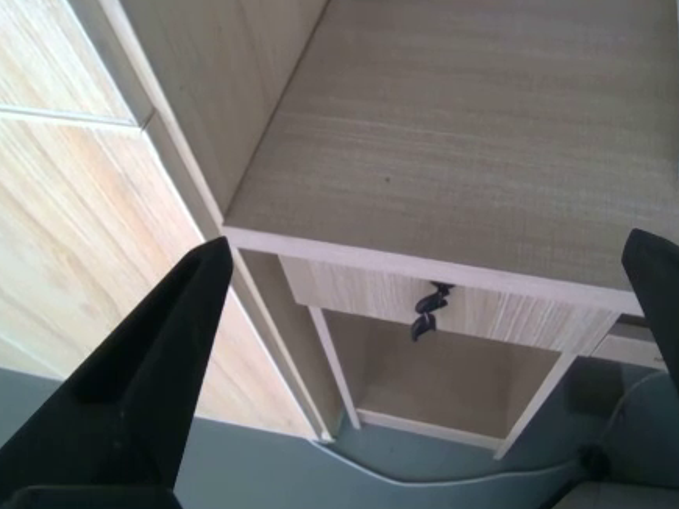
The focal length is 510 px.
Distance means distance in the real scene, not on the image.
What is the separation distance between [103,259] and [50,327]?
27.1cm

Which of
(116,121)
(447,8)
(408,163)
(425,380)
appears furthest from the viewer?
(425,380)

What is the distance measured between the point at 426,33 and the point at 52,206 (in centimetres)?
38.8

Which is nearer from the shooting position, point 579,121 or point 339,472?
point 579,121

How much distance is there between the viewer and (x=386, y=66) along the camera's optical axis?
504 millimetres

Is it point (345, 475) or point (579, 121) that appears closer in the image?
point (579, 121)

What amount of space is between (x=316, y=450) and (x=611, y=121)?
827 mm

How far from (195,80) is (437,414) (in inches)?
29.17

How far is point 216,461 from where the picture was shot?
1030mm

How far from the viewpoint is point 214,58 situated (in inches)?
14.45

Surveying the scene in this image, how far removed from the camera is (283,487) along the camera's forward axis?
986 mm

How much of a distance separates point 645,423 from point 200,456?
0.90 meters

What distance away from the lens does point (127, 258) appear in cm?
46.9

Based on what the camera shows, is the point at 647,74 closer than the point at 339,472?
Yes

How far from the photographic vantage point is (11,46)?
28.7 centimetres

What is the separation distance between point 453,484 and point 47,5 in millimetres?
963

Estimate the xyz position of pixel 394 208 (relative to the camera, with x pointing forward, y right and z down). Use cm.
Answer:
(40.7, 4.5, -3.6)

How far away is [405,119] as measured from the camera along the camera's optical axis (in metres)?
0.46

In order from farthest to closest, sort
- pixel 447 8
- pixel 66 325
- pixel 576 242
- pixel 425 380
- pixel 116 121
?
pixel 425 380 → pixel 66 325 → pixel 447 8 → pixel 576 242 → pixel 116 121

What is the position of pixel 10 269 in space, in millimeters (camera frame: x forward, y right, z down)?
(549, -341, 16)

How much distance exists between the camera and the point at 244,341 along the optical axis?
58.4 centimetres

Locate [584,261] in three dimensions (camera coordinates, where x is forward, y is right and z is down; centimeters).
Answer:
(36.3, 18.3, 0.5)

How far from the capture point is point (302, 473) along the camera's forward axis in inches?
39.19
